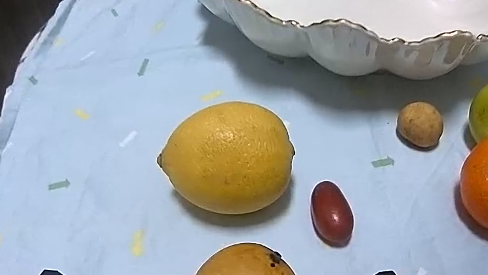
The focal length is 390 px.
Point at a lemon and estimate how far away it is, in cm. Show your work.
Position in the image: (229, 154)
Opposite edges: (180, 194), (283, 124)
Size in the image = √((283 - 180)² + (194 - 124)²) = 125 px
Real size ≈ 5.7 cm
Depth = focal length · real size / size in the image = 390 · 5.7 / 125 = 17.8 cm
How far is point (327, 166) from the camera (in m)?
0.210
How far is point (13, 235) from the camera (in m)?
0.206
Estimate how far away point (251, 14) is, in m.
0.209
